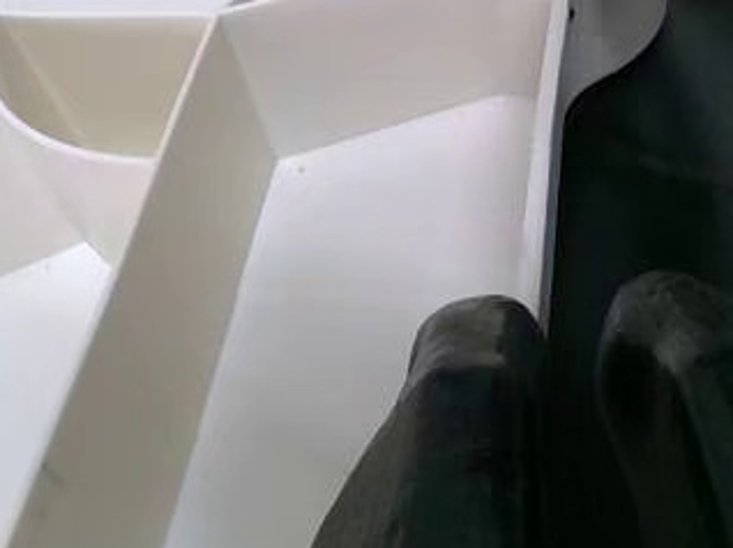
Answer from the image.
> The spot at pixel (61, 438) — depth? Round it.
13 cm
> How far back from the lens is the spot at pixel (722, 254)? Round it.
19 cm
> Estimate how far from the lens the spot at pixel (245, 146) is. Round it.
19 cm
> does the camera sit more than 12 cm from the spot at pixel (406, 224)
Yes
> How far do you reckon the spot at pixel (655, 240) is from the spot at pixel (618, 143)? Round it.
3 cm
